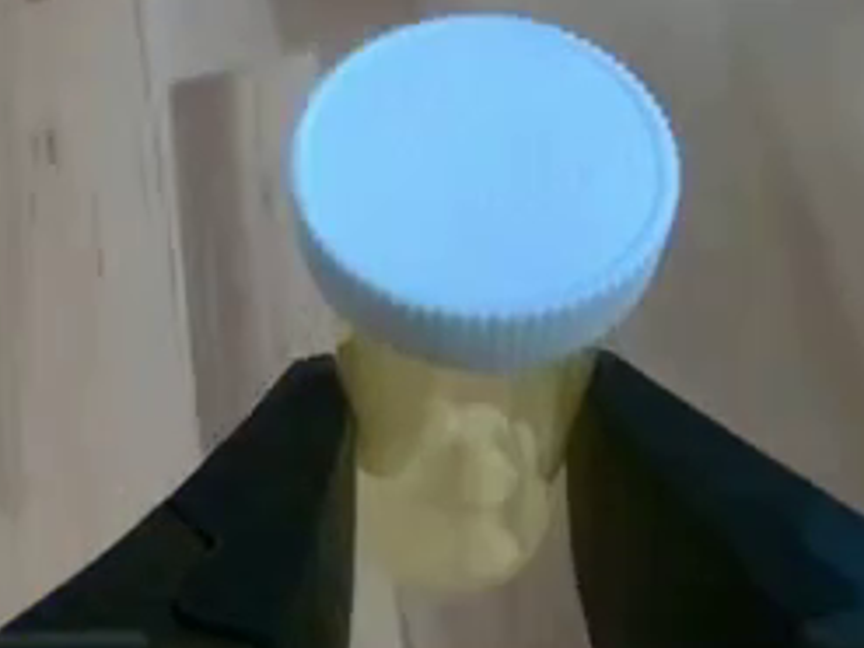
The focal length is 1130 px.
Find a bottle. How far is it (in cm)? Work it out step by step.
Position in the image: (480, 148)
Edge pixels: (350, 325), (655, 264)
Apparent size = sqrt((655 - 350)^2 + (325 - 264)^2) = 311 px
Actual size ≈ 2.1 cm
Depth = focal length * actual size / apparent size = 1130 * 2.1 / 311 = 7.6 cm
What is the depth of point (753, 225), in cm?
27.4
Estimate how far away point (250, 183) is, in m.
0.308
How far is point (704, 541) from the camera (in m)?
0.070
